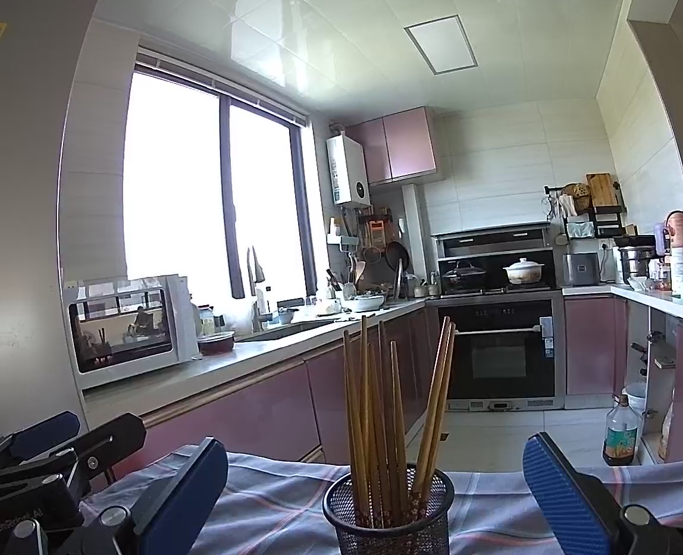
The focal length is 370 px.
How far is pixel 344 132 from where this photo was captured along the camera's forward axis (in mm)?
2649

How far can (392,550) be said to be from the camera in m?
0.169

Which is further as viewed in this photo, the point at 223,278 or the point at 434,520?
the point at 223,278

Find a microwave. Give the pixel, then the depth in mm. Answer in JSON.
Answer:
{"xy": [131, 323], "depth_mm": 822}

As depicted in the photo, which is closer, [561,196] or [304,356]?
[304,356]

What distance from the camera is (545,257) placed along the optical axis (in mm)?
2288

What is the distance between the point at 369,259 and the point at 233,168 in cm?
124.9

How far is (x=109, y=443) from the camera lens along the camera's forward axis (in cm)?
12.6

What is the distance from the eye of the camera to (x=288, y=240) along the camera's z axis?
7.913 ft

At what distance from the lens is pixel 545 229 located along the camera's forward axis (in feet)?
7.692

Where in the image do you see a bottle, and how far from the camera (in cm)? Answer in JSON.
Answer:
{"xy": [622, 433], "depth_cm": 114.2}

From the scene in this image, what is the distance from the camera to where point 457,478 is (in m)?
0.338

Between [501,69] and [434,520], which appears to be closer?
[434,520]

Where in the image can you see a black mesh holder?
(392, 546)

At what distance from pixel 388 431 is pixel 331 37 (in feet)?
6.640

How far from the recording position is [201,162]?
1756 millimetres

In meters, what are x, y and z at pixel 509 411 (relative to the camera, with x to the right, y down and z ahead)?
(1.096, 0.848, 2.083)

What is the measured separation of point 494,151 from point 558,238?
84.3cm

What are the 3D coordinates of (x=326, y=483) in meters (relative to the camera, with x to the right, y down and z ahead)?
(-0.021, 0.237, 0.377)

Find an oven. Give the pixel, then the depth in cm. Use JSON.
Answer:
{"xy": [500, 353], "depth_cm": 212.0}

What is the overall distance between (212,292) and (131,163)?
754 mm
